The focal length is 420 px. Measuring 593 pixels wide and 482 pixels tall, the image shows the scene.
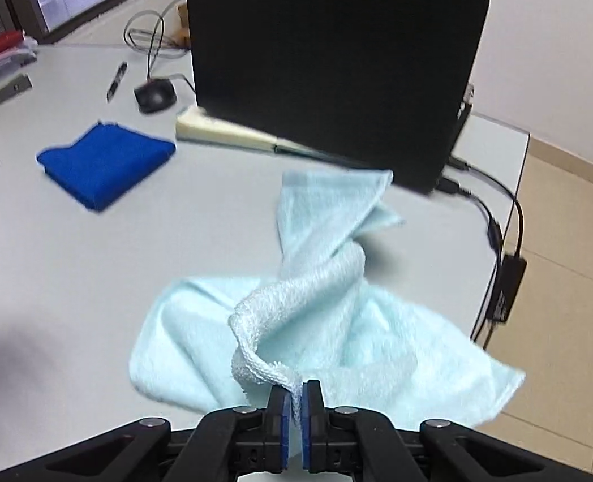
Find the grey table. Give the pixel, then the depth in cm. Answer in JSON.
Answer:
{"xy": [72, 275], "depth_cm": 39.8}

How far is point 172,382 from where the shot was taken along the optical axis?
0.31m

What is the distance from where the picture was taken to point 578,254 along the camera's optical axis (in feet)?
4.25

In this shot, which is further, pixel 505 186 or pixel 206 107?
pixel 206 107

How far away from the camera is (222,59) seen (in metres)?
0.45

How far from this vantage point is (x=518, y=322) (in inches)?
44.84

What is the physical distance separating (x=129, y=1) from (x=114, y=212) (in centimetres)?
154.2

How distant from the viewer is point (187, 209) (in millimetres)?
447

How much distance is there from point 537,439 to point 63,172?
1.21m

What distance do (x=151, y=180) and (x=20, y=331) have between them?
23.1 cm

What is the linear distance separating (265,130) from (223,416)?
1.432ft

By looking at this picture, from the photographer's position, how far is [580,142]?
148.1 centimetres

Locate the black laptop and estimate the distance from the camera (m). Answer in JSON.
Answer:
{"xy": [332, 60], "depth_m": 0.385}

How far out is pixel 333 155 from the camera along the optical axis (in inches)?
18.51

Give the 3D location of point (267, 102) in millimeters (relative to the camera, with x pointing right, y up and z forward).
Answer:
(-32, 158, 461)

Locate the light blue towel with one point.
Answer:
(326, 320)

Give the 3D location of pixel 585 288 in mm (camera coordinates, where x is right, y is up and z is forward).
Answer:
(993, -132, 1206)

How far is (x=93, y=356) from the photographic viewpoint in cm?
33.4

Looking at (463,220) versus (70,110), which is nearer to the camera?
(463,220)

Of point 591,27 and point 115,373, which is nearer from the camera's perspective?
point 115,373
